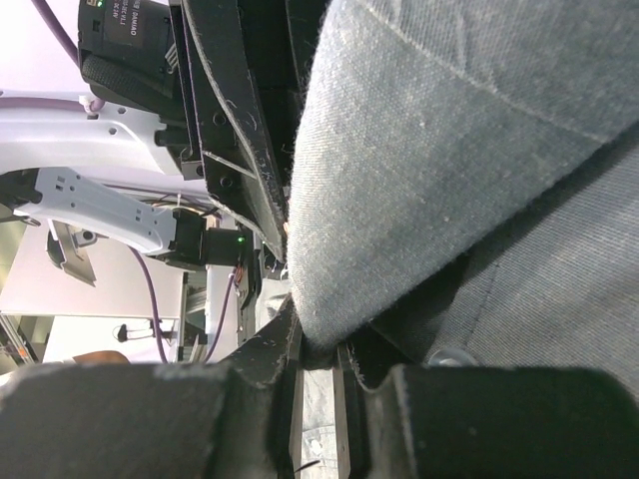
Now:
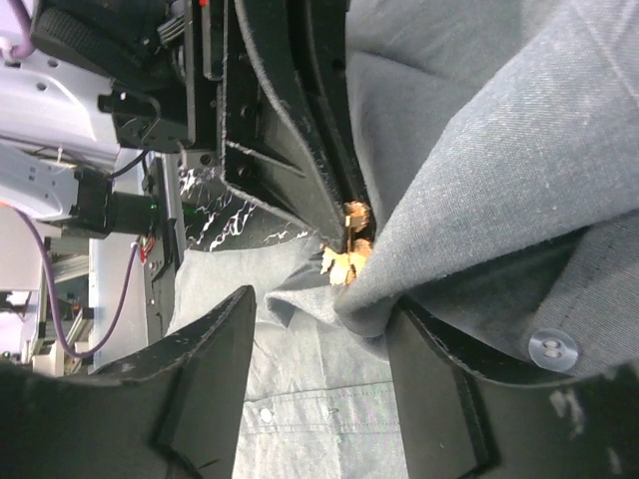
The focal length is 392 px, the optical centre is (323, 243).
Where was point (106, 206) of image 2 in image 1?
[201, 240]
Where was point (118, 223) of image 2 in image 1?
[210, 255]
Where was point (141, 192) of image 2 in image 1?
[235, 227]
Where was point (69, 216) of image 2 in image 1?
[168, 250]
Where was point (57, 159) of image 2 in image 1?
[176, 203]
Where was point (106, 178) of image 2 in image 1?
[201, 216]
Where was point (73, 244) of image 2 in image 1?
[203, 278]
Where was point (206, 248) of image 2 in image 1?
[277, 277]
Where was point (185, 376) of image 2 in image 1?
on the gripper
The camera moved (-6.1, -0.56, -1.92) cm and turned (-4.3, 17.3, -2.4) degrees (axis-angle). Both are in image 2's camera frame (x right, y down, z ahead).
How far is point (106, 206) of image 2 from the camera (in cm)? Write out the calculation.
Match in image 1: (201, 240)
Lens distortion: small
With the camera's turn undone = (201, 240) rotated by (4.3, -17.3, 2.4) degrees = (53, 199)
Parallax in x = 53 - 106 = -53 px
Pixels from centre = 53 - 323 = -270 px
Depth = (focal length * move right - pixels from centre * move ahead) / parallax = (392 * (-6.1) - (-270) * (-1.92)) / (-53) = (-2391.2 - 518.4) / (-53) = -2909.6 / (-53) = 54.9 cm
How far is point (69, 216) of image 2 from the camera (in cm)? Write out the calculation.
Match in image 1: (168, 250)
Lens distortion: small
With the camera's turn undone = (168, 250) rotated by (4.3, -17.3, 2.4) degrees = (7, 208)
Parallax in x = 7 - 69 = -62 px
Pixels from centre = 7 - 323 = -316 px
Depth = (focal length * move right - pixels from centre * move ahead) / parallax = (392 * (-6.1) - (-316) * (-1.92)) / (-62) = (-2391.2 - 606.72) / (-62) = -2997.92 / (-62) = 48.4 cm
